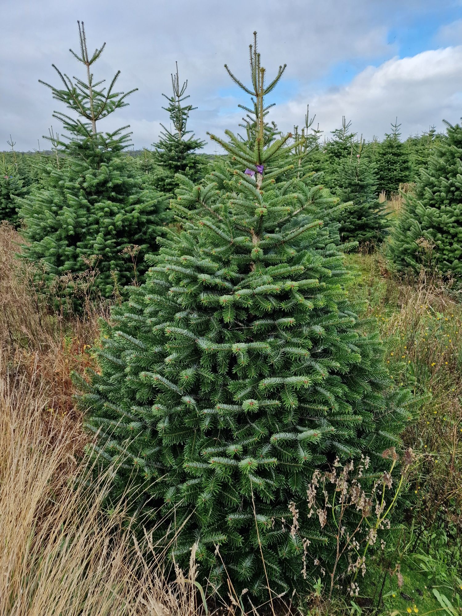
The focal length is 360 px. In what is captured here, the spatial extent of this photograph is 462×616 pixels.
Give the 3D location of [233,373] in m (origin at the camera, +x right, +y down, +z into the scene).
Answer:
(0.01, 0.38, 2.10)

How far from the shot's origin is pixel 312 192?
221 centimetres

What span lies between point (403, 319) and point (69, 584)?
4413 millimetres

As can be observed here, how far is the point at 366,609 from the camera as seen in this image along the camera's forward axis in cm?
208

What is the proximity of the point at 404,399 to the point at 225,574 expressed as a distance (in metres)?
1.51

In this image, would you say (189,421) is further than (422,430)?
No

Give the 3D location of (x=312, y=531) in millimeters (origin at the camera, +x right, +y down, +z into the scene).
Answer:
(437, 1197, 1942)

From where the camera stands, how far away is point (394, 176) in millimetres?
14938

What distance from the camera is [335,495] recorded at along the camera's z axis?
214 centimetres

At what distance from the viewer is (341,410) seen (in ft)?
6.74

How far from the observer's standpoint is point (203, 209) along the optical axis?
7.97ft

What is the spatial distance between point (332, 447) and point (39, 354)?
357cm

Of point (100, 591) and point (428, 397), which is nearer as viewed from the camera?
point (100, 591)

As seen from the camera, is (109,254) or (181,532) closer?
(181,532)

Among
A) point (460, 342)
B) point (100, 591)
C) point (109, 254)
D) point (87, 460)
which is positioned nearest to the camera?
point (100, 591)

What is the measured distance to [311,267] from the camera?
216 centimetres

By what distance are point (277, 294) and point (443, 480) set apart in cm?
205

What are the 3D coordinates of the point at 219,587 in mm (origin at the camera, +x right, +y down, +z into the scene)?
(-59, 1467, 1907)

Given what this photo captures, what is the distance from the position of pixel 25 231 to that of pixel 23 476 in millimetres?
4713

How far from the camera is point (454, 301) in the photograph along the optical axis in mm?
5758

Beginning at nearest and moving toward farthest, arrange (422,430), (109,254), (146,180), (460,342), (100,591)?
1. (100,591)
2. (422,430)
3. (460,342)
4. (109,254)
5. (146,180)

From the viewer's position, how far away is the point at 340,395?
2.11 meters

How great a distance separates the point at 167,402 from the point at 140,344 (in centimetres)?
44
